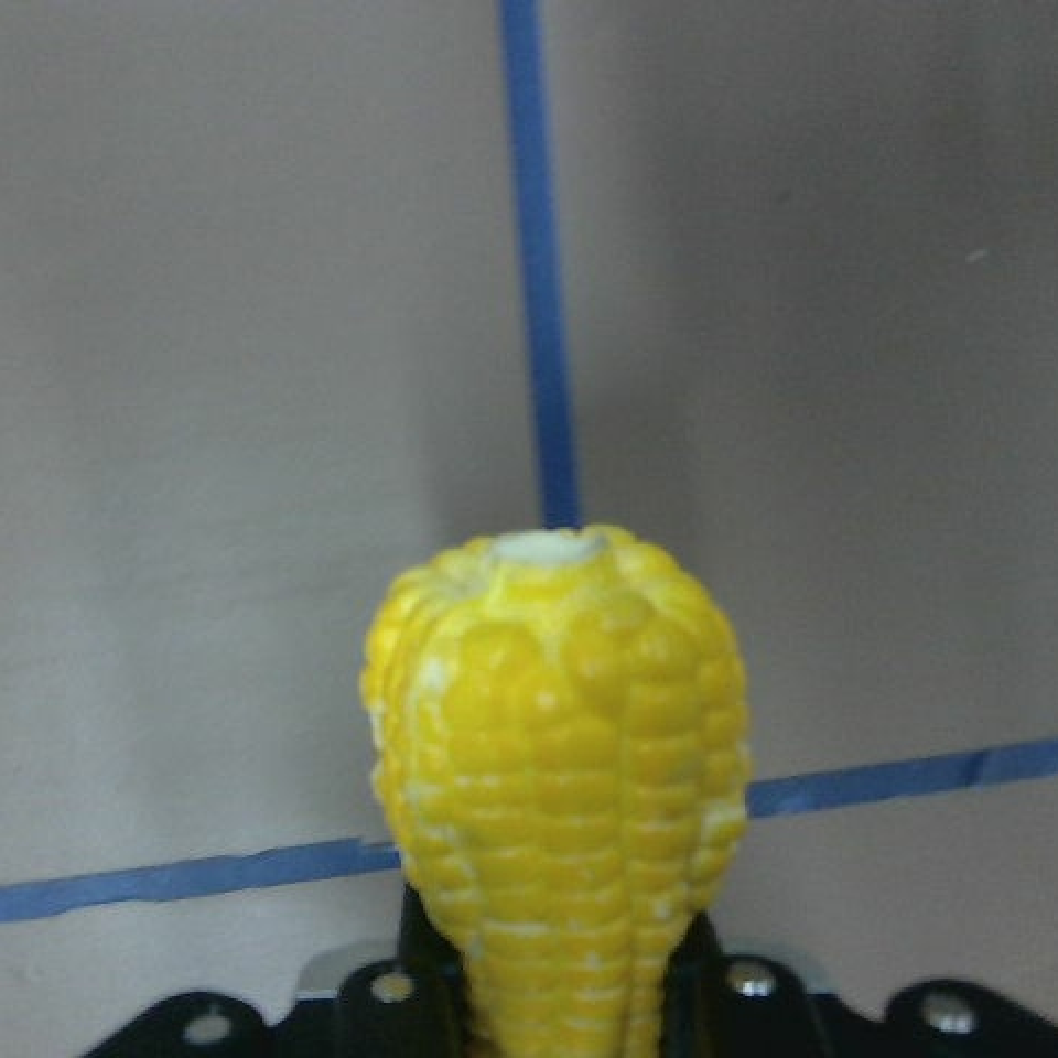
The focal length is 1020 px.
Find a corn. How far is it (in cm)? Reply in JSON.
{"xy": [554, 673], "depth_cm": 11.8}
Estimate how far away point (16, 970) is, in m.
0.28
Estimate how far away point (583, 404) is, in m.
0.26
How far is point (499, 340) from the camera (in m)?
0.26
